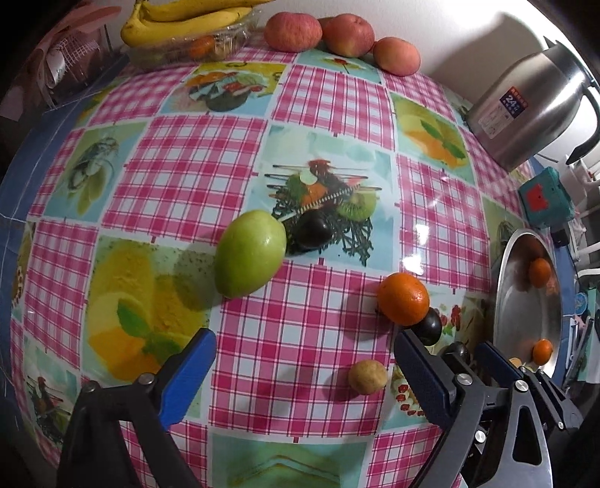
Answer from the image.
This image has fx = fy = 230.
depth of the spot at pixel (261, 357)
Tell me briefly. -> The depth is 13.9 centimetres.
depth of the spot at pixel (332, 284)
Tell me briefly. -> The depth is 15.7 centimetres.
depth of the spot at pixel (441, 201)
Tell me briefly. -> The depth is 19.1 centimetres.
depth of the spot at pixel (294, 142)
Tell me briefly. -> The depth is 17.8 centimetres.
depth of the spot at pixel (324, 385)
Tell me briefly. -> The depth is 14.1 centimetres.
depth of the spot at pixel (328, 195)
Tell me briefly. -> The depth is 17.2 centimetres.
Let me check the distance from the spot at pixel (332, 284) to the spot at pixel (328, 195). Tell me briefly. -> Straight line: 6.9 centimetres.
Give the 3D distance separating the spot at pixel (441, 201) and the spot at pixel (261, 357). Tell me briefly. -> About 21.0 centimetres apart.
